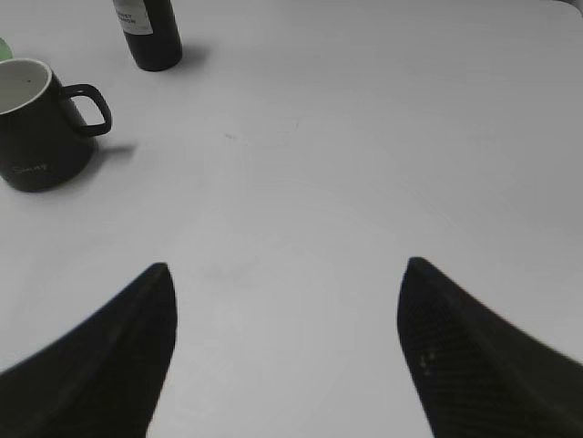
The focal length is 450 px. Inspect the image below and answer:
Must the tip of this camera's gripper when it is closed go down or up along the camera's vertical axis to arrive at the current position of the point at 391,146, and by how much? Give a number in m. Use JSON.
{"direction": "up", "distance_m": 0.080}

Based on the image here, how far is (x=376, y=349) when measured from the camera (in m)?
0.318

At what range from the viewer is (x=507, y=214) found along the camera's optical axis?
0.386m

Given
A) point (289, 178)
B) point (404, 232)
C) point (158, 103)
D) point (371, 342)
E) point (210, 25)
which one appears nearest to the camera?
point (371, 342)

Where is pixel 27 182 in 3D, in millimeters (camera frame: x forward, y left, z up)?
(409, 241, 18)

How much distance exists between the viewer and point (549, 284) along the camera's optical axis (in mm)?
344

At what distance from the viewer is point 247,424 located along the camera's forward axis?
291 mm

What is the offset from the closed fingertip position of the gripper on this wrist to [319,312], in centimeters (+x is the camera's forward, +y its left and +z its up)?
(21.5, -2.1, -5.7)

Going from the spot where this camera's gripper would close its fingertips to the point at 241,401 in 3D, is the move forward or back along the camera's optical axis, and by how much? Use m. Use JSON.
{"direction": "forward", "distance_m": 0.179}

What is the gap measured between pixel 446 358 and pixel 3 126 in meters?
0.384

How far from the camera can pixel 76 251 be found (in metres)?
0.378

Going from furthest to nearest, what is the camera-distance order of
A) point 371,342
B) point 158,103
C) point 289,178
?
point 158,103 > point 289,178 > point 371,342

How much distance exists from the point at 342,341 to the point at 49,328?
21.8cm

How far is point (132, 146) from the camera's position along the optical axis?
45.3 cm

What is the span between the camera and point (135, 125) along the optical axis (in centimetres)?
47.3

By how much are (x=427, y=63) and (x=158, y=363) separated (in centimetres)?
49.6

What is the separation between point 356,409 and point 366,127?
0.271 m

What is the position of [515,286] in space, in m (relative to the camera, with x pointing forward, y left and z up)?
(0.344, -0.169, -0.065)

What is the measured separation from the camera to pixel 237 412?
11.64 inches

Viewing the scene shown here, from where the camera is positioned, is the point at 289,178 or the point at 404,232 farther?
the point at 289,178

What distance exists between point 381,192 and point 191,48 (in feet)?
1.028

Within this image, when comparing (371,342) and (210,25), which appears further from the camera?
(210,25)

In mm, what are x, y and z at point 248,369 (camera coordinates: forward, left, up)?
(313, 31, -116)

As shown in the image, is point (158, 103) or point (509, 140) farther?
point (158, 103)

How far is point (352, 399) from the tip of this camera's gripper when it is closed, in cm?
21.0

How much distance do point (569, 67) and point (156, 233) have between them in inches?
18.87

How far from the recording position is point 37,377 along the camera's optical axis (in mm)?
70
